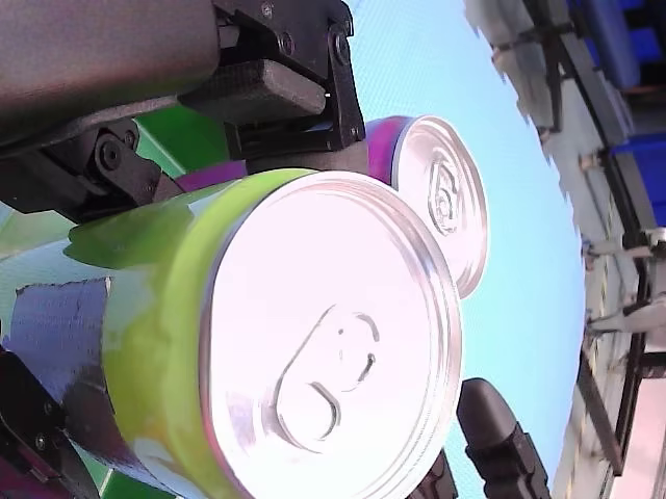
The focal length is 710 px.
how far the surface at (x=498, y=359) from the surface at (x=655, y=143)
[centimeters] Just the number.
214.9
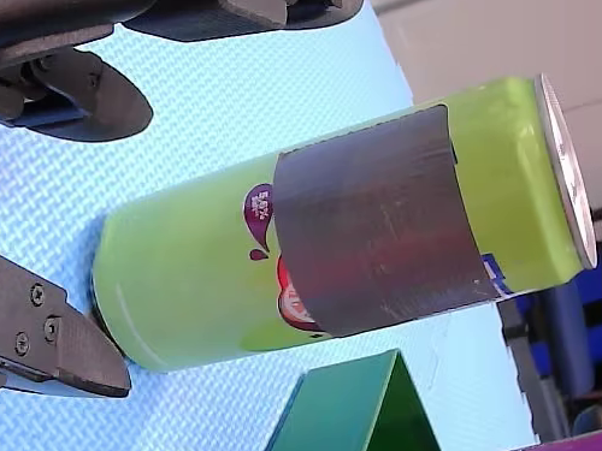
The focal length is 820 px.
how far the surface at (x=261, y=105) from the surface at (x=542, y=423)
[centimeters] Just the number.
255.7
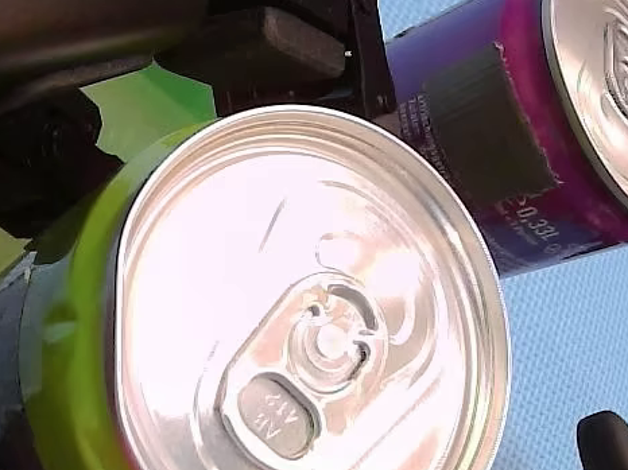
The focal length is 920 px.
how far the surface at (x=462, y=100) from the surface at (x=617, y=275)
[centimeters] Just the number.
26.6
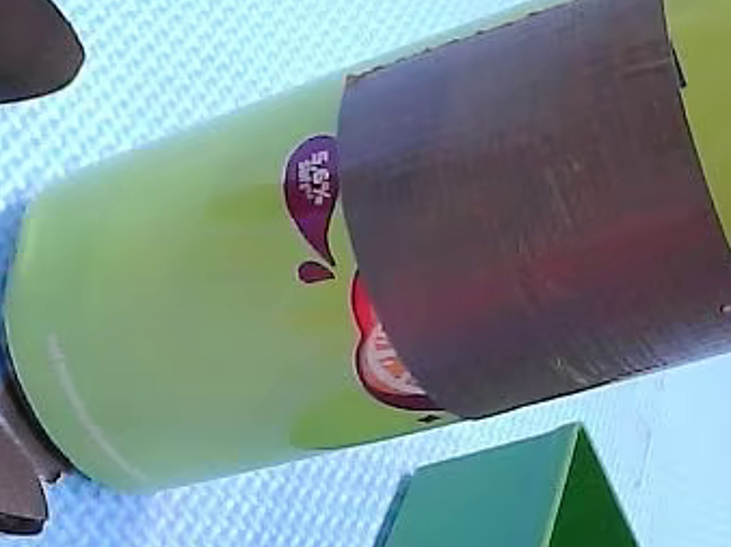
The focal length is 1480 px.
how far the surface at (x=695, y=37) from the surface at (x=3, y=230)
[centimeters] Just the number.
12.2
